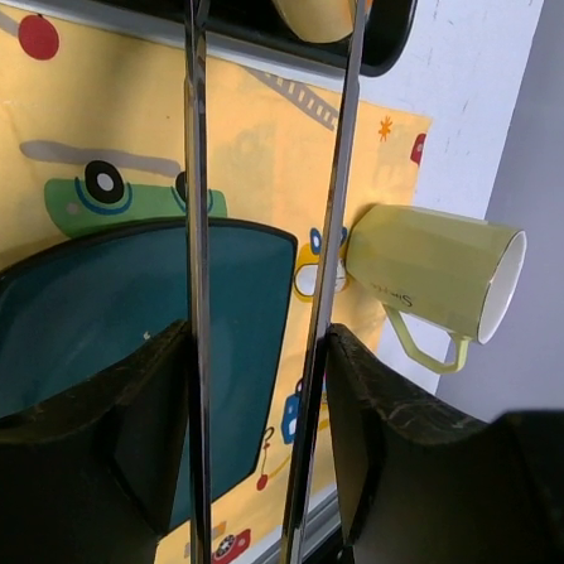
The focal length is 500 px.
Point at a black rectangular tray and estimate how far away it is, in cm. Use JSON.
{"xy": [242, 10], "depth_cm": 20.9}
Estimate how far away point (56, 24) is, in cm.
16.9
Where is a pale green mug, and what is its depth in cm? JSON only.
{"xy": [444, 269], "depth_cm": 32.5}
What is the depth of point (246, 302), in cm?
27.1
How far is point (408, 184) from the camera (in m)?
0.428
